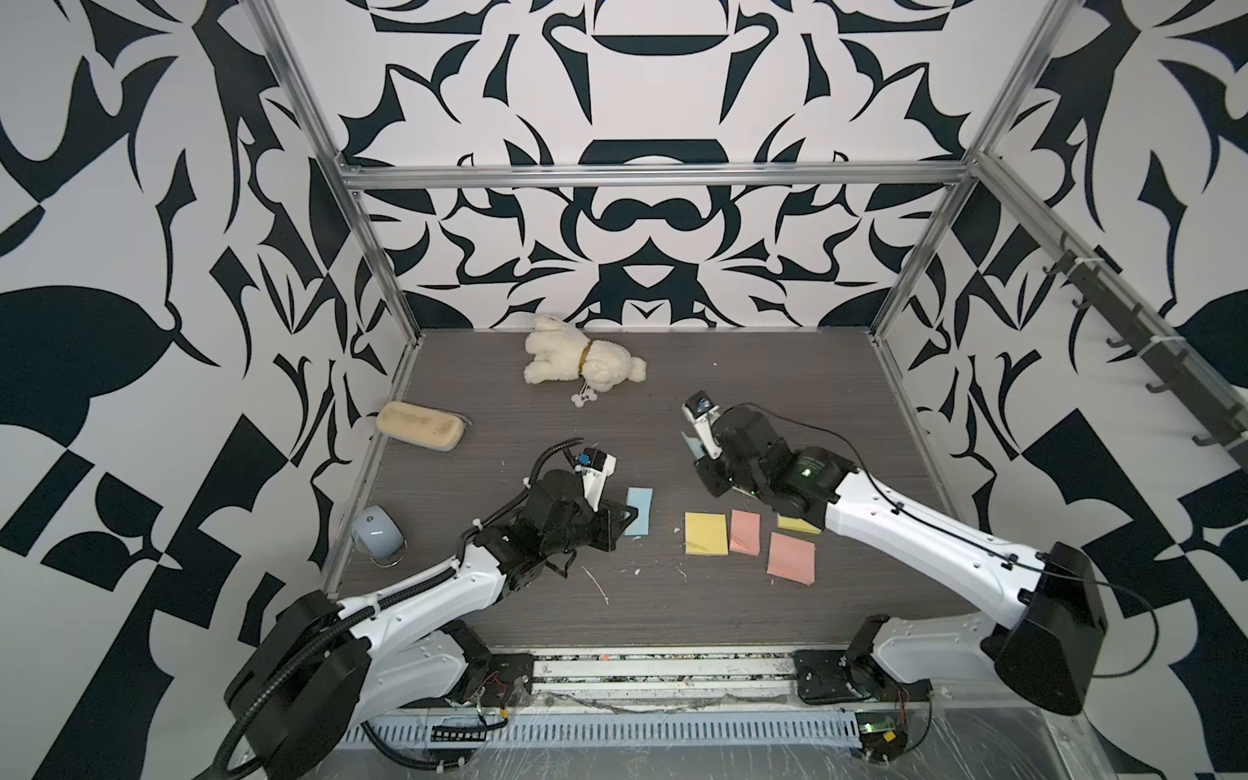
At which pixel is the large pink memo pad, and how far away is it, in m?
(788, 557), 0.866 m
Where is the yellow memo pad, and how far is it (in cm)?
(703, 534), 90.3 cm
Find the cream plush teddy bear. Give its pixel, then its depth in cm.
(555, 347), 105.4 cm
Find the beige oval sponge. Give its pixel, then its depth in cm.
(411, 423), 99.7 cm
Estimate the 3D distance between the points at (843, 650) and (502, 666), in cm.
52.6
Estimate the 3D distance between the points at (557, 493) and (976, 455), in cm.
82.2
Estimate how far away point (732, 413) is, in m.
0.620
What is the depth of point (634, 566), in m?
0.863
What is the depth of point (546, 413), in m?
1.080
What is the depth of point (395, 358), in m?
1.219
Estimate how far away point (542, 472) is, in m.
0.641
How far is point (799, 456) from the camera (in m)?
0.592
